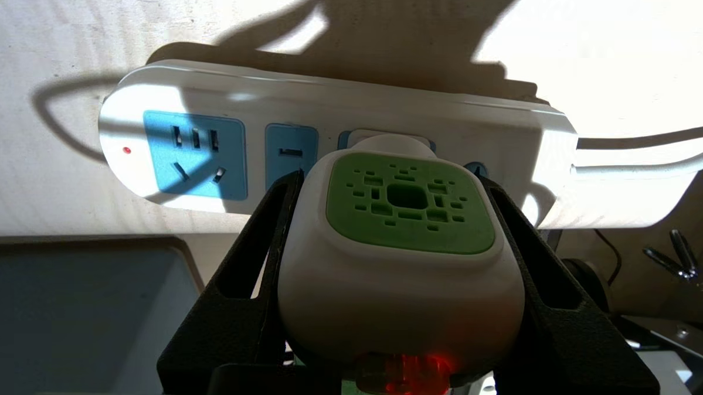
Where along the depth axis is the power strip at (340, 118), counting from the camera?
I'd say 12.9 centimeters.
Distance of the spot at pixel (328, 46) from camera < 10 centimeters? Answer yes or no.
no
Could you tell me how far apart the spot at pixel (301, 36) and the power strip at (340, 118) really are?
4.6 centimeters or so.
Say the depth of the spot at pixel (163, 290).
It's about 119.4 centimeters away.
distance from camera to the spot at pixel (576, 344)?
The camera is 6.9 centimeters from the spot at pixel (576, 344).
